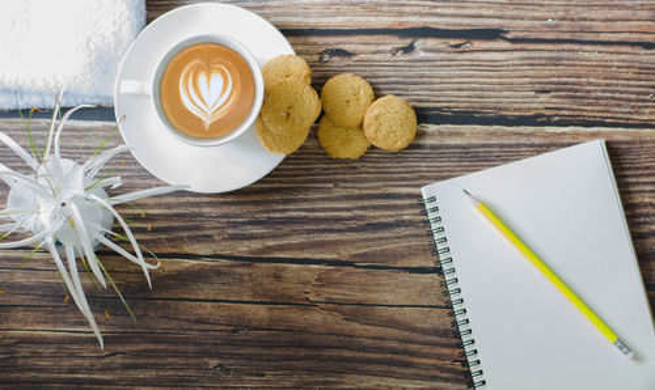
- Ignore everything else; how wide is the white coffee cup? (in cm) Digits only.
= 8.2
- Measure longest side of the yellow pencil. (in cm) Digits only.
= 18.8
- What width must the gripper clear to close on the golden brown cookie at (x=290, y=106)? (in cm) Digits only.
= 4.6
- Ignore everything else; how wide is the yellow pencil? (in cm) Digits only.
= 0.7
